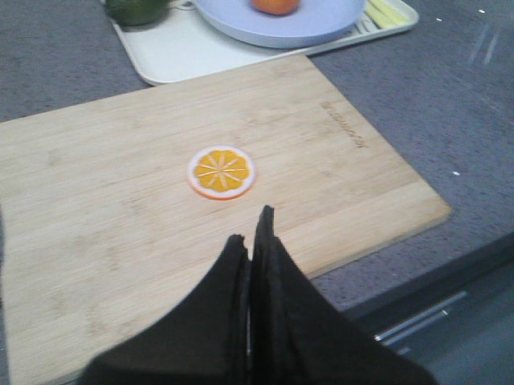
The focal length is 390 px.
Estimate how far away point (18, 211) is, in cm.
30.0
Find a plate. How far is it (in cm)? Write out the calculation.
Location: (318, 22)
Edge pixels: (210, 24), (352, 24)
Apparent span = 352 − 210 = 142 px
Real span ≈ 17.2 cm
Depth = focal length × real span / apparent span = 390 × 17.2 / 142 = 47.2 cm
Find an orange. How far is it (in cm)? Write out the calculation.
Location: (220, 170)
Edge pixels: (188, 172), (254, 172)
Apparent span = 254 − 188 = 66 px
Real span ≈ 5.6 cm
Depth = focal length × real span / apparent span = 390 × 5.6 / 66 = 33.1 cm
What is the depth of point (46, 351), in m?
0.239
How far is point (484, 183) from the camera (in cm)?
35.0
